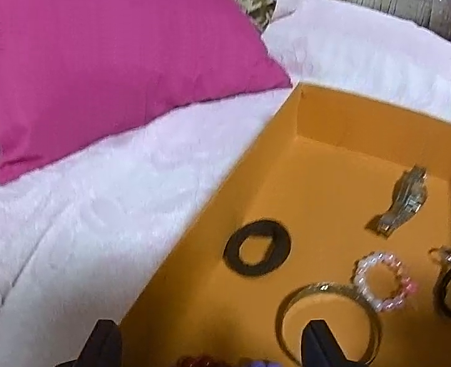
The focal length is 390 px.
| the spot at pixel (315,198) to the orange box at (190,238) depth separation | 100 millimeters |
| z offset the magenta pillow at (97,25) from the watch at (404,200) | 66 millimeters |
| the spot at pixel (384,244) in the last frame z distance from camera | 258 millimeters |
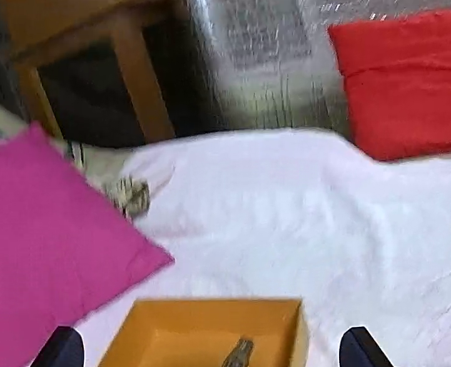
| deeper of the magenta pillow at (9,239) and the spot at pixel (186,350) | the magenta pillow at (9,239) |
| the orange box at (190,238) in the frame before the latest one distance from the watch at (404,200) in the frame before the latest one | 187 millimeters |
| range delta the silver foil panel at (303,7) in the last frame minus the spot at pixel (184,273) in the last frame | 366 millimeters |
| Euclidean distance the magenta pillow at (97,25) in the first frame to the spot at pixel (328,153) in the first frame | 261 millimeters |
